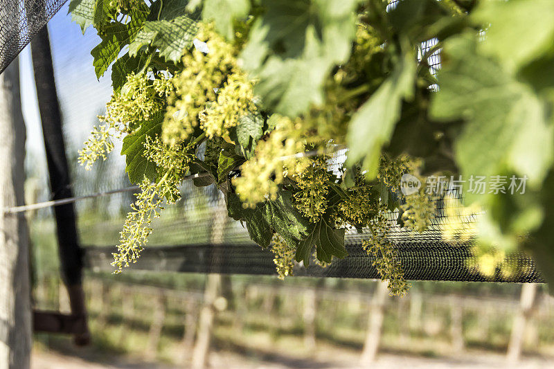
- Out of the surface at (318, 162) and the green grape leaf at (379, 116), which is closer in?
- The green grape leaf at (379, 116)
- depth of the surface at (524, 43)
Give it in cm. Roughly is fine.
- Roughly 57 cm
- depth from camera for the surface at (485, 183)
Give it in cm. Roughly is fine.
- Roughly 59 cm
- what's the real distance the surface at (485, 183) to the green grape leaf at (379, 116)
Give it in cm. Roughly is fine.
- Roughly 11 cm
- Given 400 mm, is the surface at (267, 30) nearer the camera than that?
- No
